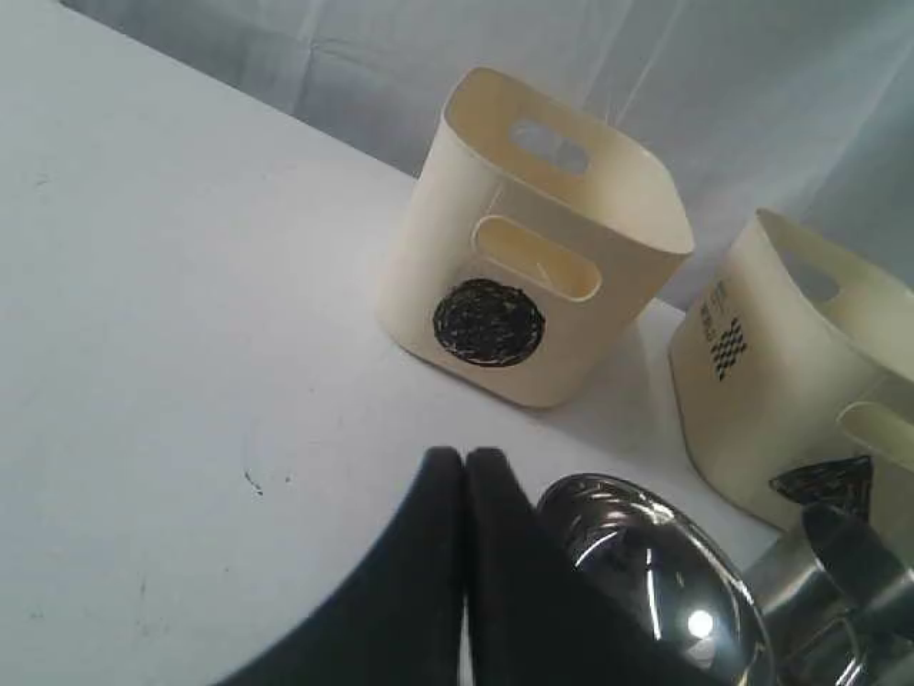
How about the circle bin at pixel <581, 242>, does it exceed 100 millimetres across? Format: JSON
Answer: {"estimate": true}
Does the width of the scribbled circle at pixel <487, 322> exceed 39 millimetres? Format: JSON
Answer: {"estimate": true}
I want to know how far the circle bin at pixel <581, 242> is from the camera. In millimeters, please. Format: JSON
Answer: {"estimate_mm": 395}
What's the depth of the scribbled circle at pixel <487, 322> in this frame (millimeters)? Format: JSON
Answer: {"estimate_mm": 436}
